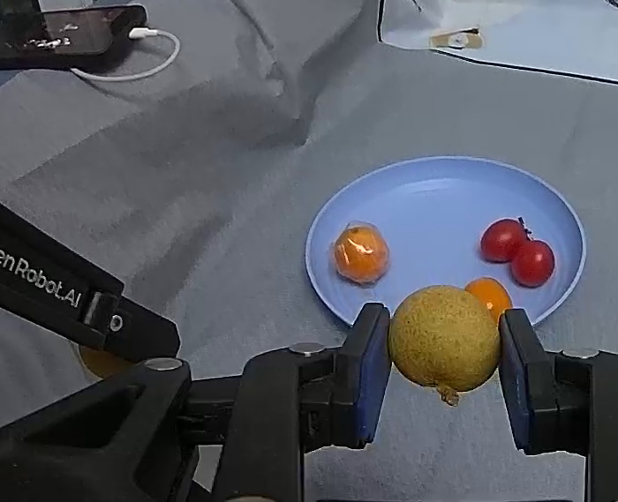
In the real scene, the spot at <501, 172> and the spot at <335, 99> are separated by 21cm, point to point.
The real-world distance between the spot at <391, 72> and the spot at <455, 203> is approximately 24cm.
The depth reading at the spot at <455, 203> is 50cm.
